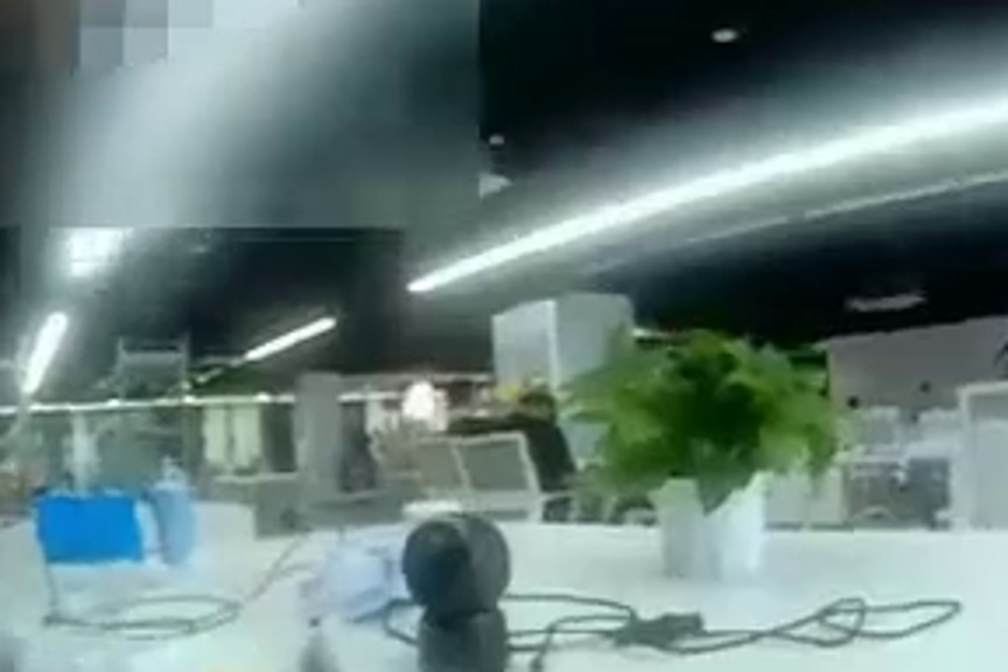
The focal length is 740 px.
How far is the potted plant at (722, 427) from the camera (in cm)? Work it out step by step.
Actual size ≈ 25.6 cm
Opposite edges: (639, 496), (799, 365)
Size in the image = √((799 - 639)² + (496 - 365)²) = 207 px
Depth = focal length · actual size / size in the image = 740 · 25.6 / 207 = 91.5 cm
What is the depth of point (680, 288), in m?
5.320
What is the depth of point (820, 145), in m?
3.701
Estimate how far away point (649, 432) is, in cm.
89.8
